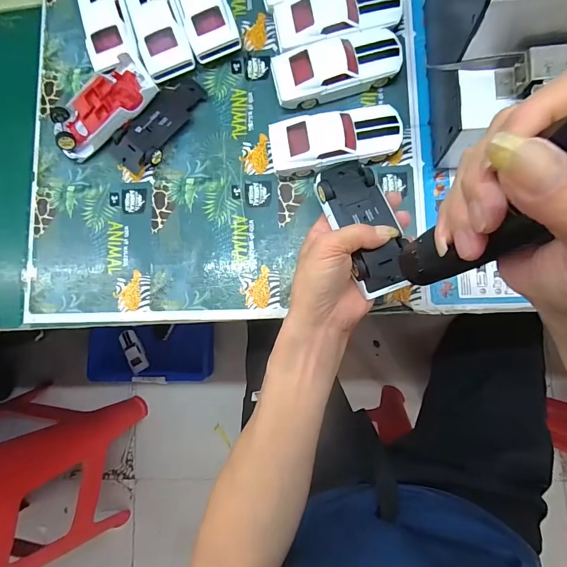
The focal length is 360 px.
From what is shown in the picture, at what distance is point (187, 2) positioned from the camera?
1.263 ft

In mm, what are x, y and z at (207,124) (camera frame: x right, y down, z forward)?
(-85, -176, 404)

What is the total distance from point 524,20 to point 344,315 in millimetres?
259

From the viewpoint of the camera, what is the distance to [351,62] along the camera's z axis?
363 mm

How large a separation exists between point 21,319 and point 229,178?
11.01 inches

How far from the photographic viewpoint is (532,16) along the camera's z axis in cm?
26.7

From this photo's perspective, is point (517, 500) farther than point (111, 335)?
No

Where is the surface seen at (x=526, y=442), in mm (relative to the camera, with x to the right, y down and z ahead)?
(310, 203, 465)

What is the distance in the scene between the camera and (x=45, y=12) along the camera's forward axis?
0.44 m

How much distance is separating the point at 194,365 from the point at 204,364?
27 millimetres

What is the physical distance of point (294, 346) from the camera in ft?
1.01

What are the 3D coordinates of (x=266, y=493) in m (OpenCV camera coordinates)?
(-0.015, 0.179, 0.311)

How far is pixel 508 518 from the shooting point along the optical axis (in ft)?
1.50

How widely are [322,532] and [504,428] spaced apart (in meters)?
0.27

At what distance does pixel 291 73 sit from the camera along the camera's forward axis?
0.37 meters

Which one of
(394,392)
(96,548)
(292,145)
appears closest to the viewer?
(292,145)

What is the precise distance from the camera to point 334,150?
1.158ft

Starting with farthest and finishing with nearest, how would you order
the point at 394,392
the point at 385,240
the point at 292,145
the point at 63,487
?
the point at 63,487
the point at 394,392
the point at 292,145
the point at 385,240

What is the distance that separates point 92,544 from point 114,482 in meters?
0.58

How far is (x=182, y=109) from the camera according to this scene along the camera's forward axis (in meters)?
0.40

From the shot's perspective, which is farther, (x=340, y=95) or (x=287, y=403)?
(x=340, y=95)

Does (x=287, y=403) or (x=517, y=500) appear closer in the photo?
(x=287, y=403)

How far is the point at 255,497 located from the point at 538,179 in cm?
31.1
